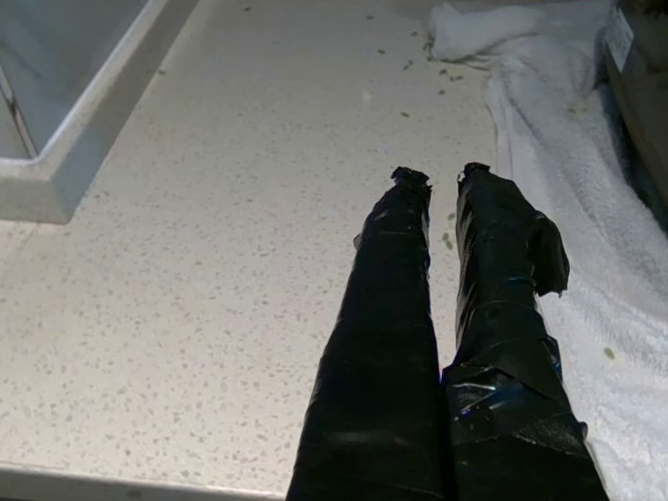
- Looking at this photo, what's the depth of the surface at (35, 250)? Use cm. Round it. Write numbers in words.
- Forty-three centimetres
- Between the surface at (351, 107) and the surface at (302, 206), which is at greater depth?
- The surface at (351, 107)
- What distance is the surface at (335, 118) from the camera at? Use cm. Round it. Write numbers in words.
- Fifty-five centimetres
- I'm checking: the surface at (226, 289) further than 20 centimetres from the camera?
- Yes
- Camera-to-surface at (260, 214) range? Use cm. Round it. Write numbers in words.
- Forty-six centimetres
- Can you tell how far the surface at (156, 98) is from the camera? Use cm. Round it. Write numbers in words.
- Fifty-seven centimetres
